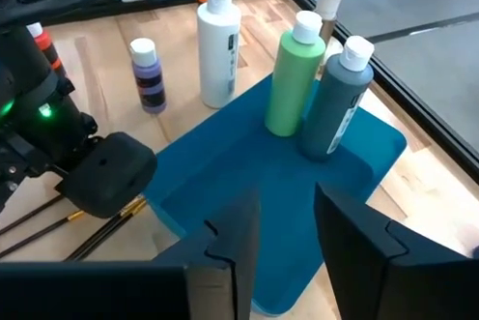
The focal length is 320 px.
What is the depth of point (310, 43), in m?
0.32
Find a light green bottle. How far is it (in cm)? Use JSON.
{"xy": [302, 45], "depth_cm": 32.6}
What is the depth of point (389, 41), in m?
2.19
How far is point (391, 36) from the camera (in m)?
2.21
